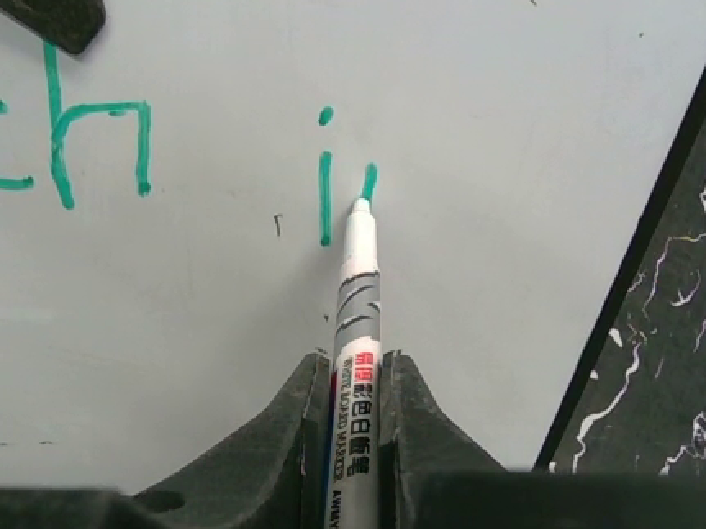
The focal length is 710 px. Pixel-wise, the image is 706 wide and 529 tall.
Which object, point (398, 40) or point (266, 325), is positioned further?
point (266, 325)

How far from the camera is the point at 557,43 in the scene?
0.561ft

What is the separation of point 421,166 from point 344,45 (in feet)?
0.123

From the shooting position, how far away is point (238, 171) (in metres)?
0.186

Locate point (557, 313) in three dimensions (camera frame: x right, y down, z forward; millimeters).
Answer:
(64, 15, 219)

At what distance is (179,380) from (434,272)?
88mm

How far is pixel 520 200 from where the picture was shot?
195 mm

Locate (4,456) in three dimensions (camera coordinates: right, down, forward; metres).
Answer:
(-0.116, 0.064, 0.241)

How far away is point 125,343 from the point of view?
0.709 feet

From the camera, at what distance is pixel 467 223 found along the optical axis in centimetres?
19.8

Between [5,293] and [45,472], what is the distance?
0.077 metres

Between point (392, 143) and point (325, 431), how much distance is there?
88mm

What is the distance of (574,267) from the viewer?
20.9cm

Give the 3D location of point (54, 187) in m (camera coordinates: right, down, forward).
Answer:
(-0.076, -0.020, 0.187)

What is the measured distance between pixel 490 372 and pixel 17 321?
14.5cm

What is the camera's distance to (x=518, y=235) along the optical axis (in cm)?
20.2

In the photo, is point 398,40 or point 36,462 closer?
point 398,40

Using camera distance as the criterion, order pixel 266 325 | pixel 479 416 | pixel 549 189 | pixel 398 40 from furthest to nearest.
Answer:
pixel 479 416, pixel 266 325, pixel 549 189, pixel 398 40

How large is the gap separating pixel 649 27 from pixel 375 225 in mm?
85

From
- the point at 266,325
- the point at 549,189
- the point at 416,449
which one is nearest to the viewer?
the point at 416,449

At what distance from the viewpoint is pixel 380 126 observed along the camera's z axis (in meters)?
0.181

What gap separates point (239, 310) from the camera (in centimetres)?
21.1

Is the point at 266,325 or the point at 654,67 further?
the point at 266,325
